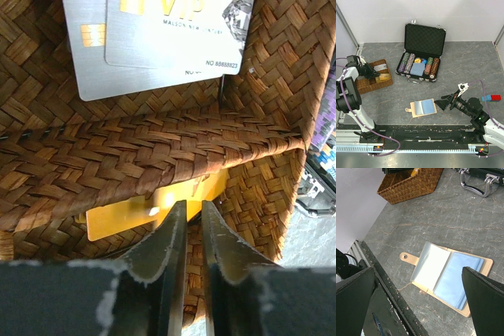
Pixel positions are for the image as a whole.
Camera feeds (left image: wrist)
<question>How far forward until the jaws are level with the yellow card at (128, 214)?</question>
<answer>Approximately 0.01 meters</answer>
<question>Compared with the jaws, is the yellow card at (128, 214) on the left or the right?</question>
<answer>Left</answer>
